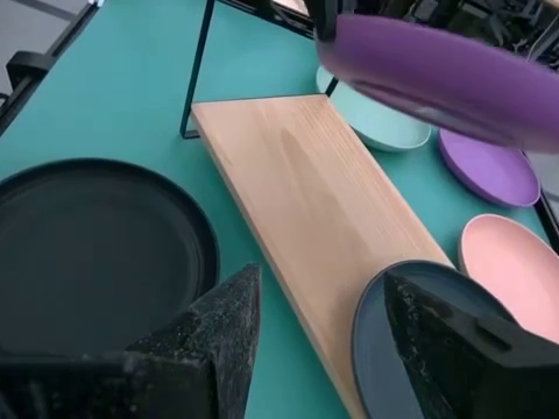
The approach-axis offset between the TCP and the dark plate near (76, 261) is 17 centimeters.
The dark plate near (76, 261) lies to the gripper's left.
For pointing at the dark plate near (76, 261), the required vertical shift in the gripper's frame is down.
